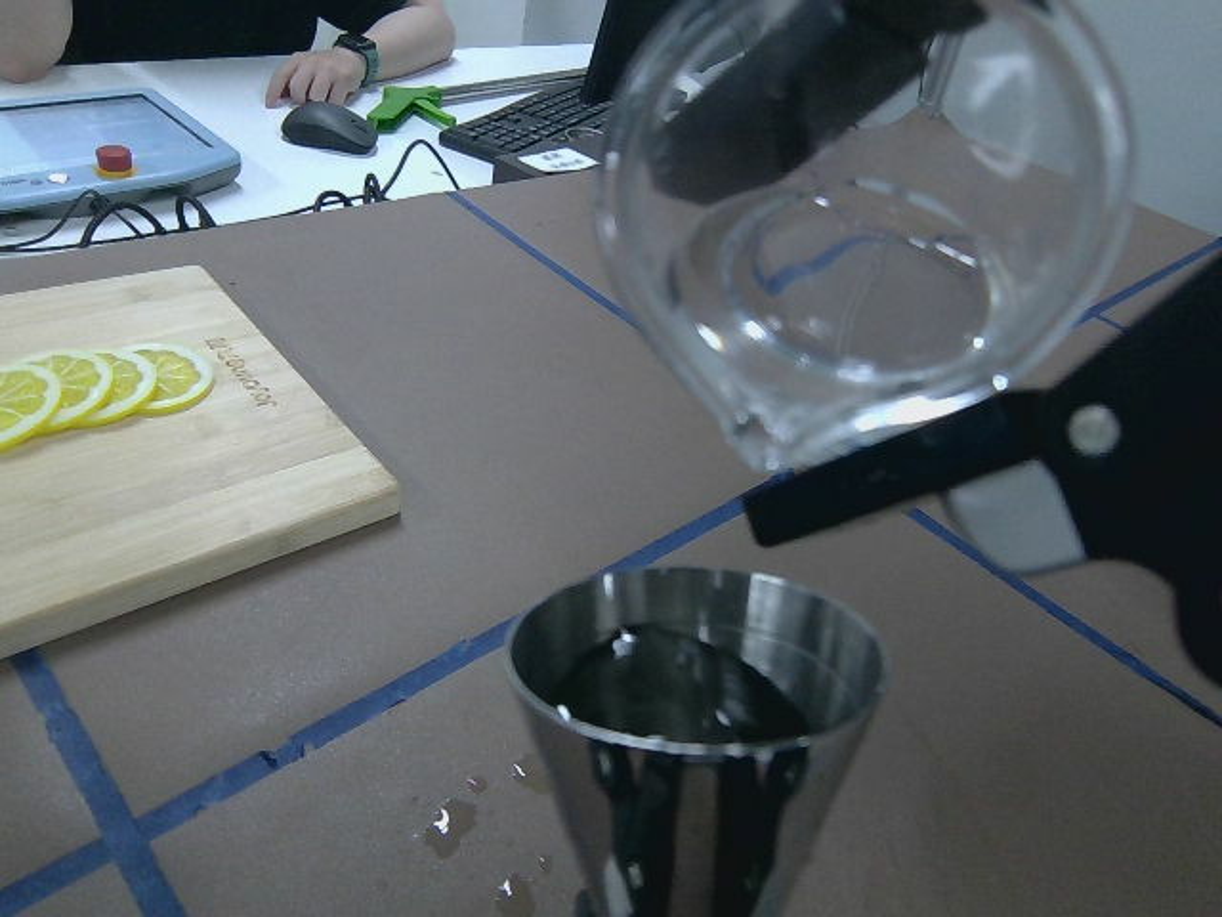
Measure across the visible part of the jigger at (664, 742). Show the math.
True span ≈ 3.8 cm
Edge pixels: (535, 742), (858, 742)
Span in pixels = 858 − 535 = 323 px
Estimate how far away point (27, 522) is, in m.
0.356
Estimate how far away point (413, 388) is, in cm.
50.8
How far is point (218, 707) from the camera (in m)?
0.327
